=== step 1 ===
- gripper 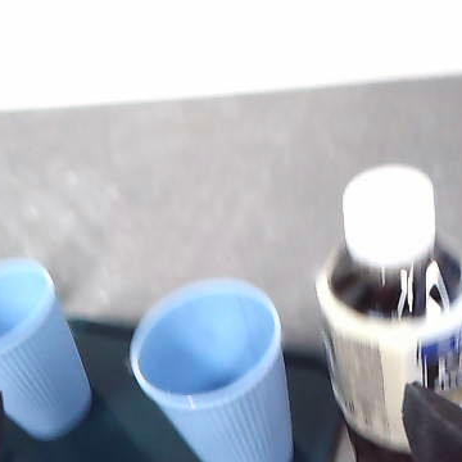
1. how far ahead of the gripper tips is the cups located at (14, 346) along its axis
8.1 inches.
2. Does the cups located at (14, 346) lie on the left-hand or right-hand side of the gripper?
Left.
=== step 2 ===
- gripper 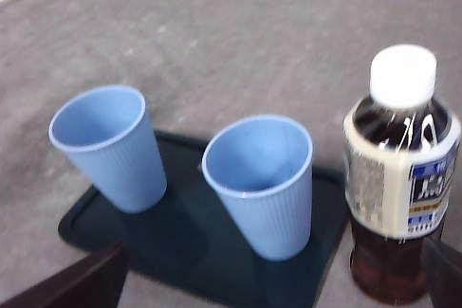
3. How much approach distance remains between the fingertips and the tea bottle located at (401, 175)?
3.8 inches.
